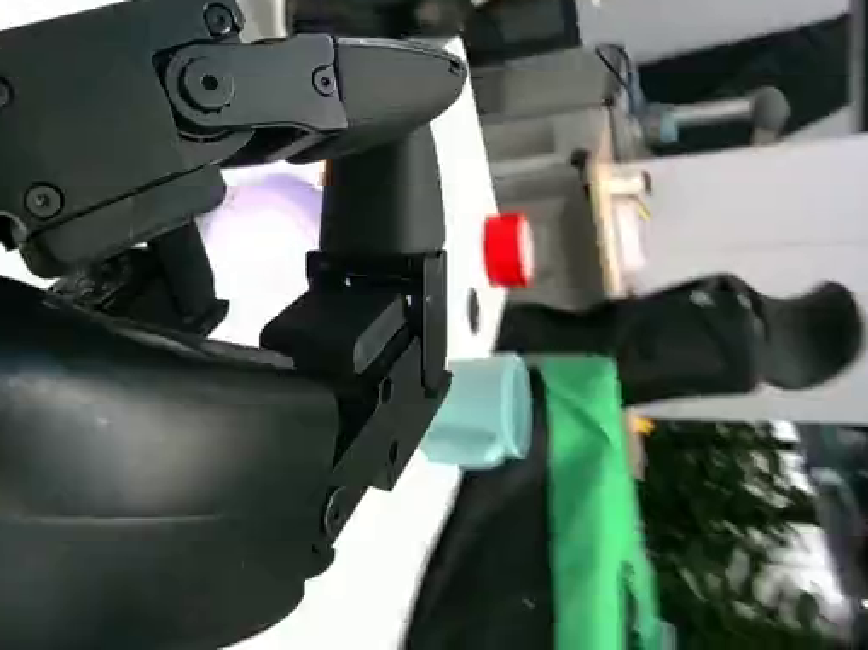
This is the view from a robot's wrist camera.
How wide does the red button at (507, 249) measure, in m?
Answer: 0.060 meters
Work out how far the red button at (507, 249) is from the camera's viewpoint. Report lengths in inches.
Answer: 31.5 inches
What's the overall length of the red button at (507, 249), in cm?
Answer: 9.3 centimeters
